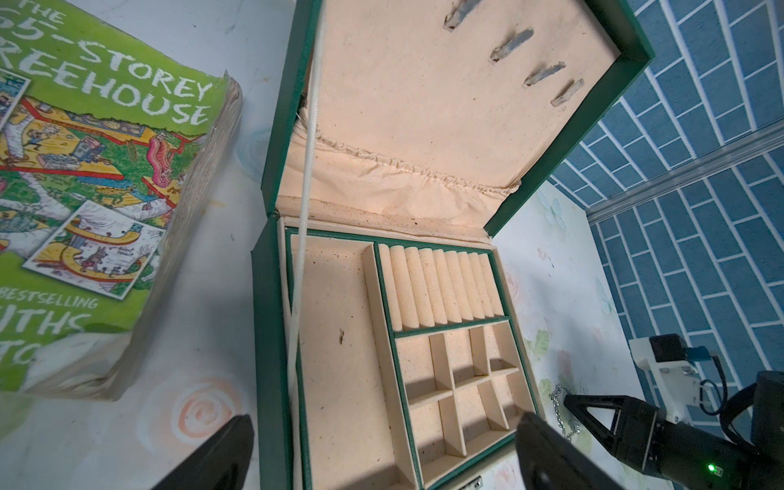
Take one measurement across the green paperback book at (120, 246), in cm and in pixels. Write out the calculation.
Physical span: about 20.4 cm
Edge pixels: (120, 31), (120, 395)
Apparent span = 395 - 31 = 364 px
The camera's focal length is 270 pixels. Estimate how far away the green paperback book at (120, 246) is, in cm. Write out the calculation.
Depth = focal length * physical span / apparent span = 270 * 20.4 / 364 = 15.1 cm
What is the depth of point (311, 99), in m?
0.12
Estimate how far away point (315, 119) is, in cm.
12.9
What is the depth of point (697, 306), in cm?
56.2
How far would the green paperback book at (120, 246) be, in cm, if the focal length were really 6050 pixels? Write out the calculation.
Depth = focal length * physical span / apparent span = 6050 * 20.4 / 364 = 339.1 cm
